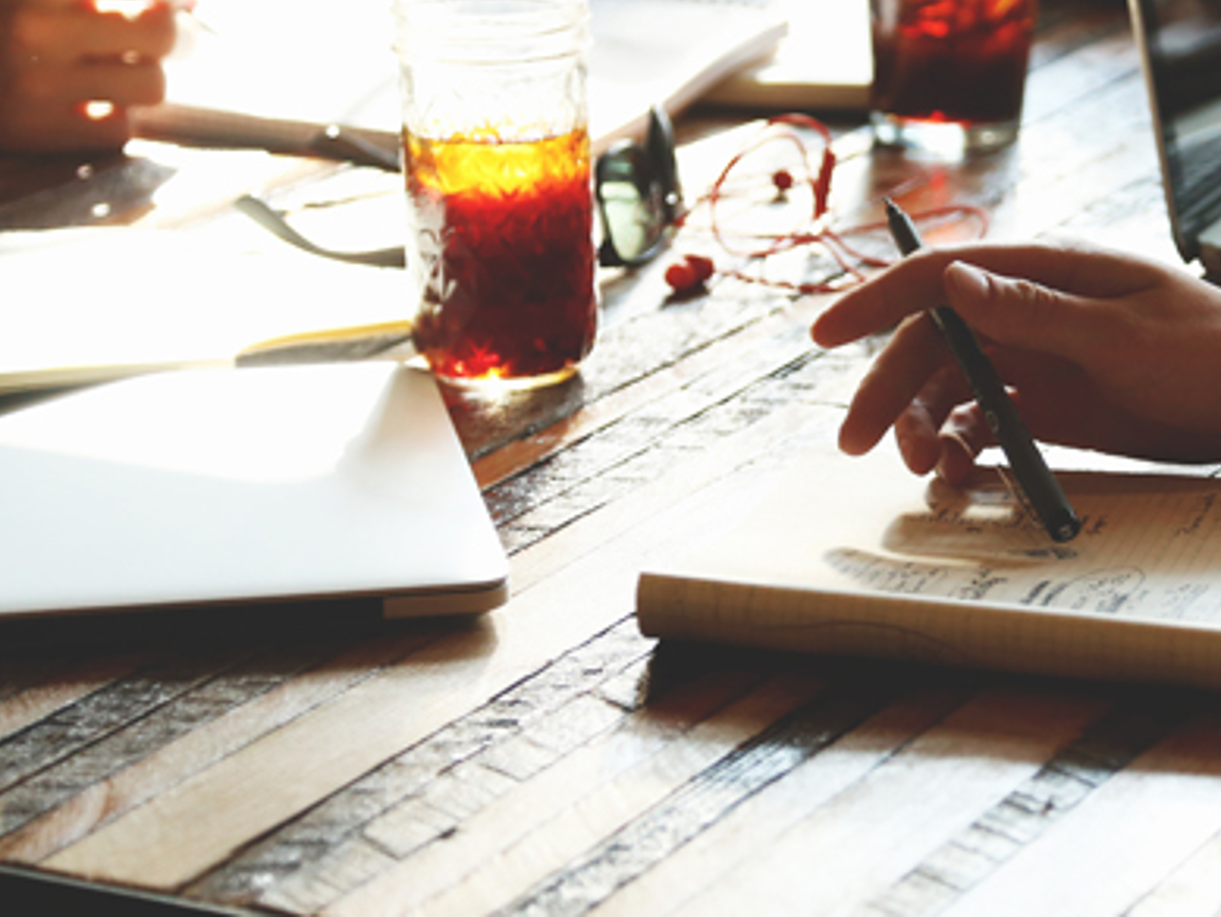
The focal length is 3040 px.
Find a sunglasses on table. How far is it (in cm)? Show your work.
Location: (613, 199)
Opposite edges: (236, 208), (682, 193)
Apparent size = √((682 − 236)² + (208 − 193)²) = 446 px
Actual size ≈ 15.1 cm
Depth = focal length × actual size / apparent size = 3040 × 15.1 / 446 = 102.9 cm
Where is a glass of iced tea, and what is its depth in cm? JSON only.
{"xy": [500, 177], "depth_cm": 90.7}
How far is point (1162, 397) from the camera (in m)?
0.841
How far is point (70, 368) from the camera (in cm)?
88.6
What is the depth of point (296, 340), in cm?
92.7
